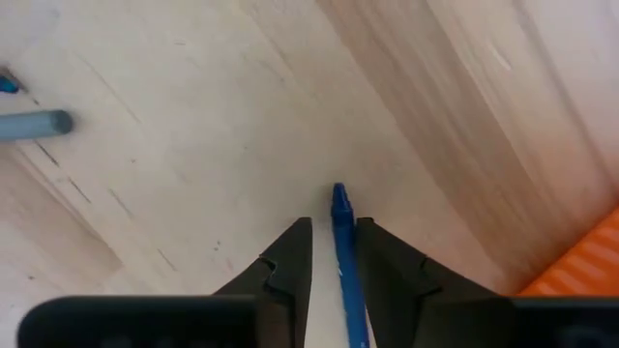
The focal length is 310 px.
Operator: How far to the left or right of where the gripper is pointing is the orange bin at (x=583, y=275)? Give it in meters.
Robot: 0.082 meters to the right
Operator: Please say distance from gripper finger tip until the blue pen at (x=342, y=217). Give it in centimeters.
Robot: 0.5 centimeters
